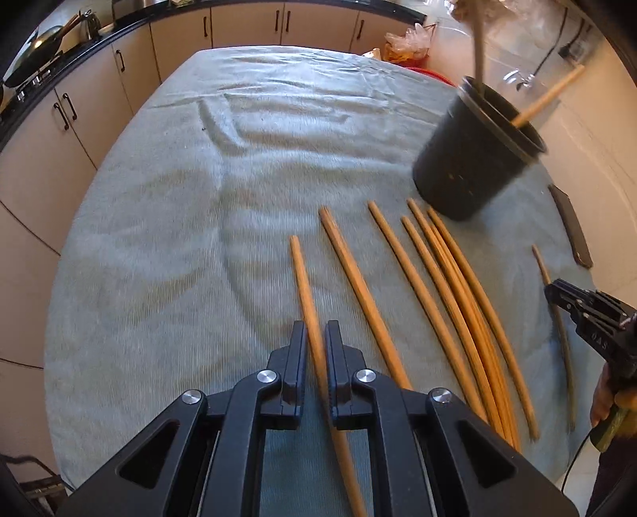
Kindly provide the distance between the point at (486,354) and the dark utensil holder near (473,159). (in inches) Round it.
about 5 inches
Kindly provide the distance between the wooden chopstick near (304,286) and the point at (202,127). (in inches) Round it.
about 7 inches
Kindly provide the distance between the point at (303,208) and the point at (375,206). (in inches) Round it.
about 2 inches
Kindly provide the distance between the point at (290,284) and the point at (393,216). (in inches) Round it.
about 4 inches
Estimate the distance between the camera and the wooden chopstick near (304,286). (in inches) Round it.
about 5 inches
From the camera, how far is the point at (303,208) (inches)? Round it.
about 6 inches
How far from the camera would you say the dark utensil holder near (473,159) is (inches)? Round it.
about 5 inches
